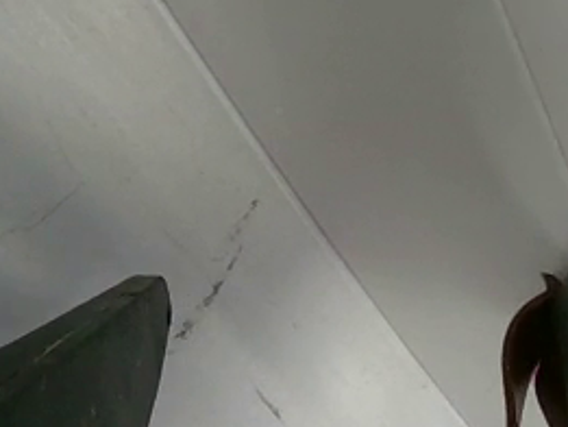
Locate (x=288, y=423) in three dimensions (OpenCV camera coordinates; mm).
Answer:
(1, 47, 192)

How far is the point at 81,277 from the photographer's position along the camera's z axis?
6.10 inches

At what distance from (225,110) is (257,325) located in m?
0.046

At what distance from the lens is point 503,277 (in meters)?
0.151

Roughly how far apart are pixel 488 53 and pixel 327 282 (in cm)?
9.0

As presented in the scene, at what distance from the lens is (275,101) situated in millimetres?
156

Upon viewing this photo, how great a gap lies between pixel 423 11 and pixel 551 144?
0.026 meters

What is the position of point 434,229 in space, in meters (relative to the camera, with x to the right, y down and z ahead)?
(0.028, 0.003, 0.155)

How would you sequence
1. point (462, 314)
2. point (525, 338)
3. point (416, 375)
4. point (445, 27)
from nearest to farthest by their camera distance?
point (445, 27)
point (525, 338)
point (462, 314)
point (416, 375)

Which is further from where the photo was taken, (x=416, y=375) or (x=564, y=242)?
(x=416, y=375)

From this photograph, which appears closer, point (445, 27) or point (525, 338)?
point (445, 27)

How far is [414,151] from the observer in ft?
0.459

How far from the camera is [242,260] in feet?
0.575

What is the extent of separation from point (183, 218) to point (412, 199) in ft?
0.144

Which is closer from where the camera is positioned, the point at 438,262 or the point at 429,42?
the point at 429,42

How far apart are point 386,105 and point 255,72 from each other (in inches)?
1.12

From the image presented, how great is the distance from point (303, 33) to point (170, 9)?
1.21 inches

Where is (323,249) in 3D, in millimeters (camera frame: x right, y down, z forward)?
(9, 8, 187)

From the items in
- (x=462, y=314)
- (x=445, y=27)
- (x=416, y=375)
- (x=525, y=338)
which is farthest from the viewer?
(x=416, y=375)

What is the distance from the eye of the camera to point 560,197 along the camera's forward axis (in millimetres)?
123

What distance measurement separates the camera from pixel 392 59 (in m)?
0.125

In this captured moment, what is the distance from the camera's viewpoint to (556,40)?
3.94 inches

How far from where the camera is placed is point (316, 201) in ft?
0.579
